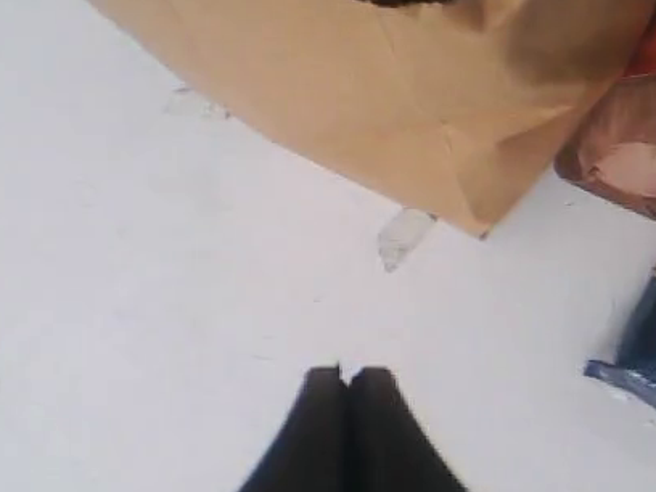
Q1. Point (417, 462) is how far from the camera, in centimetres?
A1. Approx. 8.9 cm.

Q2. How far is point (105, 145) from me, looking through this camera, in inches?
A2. Approx. 20.6 in.

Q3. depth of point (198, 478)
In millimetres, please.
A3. Approx. 462 mm.

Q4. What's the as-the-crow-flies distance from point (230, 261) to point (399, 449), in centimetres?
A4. Approx. 39.2 cm.

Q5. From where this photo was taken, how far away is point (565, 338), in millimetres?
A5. Approx. 403 mm.

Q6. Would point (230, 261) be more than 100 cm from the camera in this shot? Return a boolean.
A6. False

